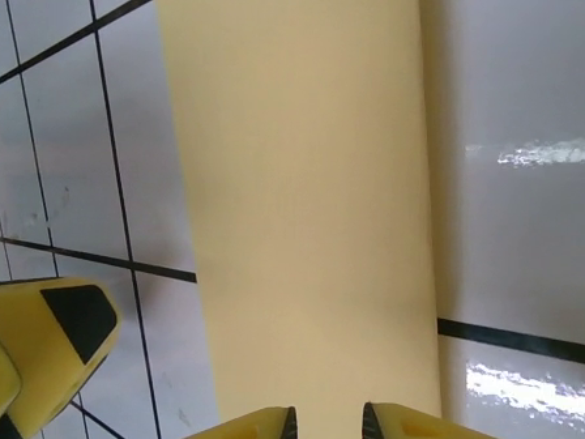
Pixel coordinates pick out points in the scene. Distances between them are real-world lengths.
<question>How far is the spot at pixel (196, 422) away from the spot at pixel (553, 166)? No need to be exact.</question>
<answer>174 millimetres</answer>
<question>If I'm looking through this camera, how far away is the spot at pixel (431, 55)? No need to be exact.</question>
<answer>108 millimetres</answer>
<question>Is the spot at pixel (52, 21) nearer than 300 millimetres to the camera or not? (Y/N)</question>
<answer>Y</answer>
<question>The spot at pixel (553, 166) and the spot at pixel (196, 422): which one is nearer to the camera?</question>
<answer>the spot at pixel (553, 166)</answer>
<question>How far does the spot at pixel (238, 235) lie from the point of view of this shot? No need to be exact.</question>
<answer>167 millimetres</answer>
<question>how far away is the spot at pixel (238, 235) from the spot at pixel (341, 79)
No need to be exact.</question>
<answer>64 millimetres</answer>
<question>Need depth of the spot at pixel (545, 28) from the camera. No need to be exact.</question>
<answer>90 millimetres</answer>
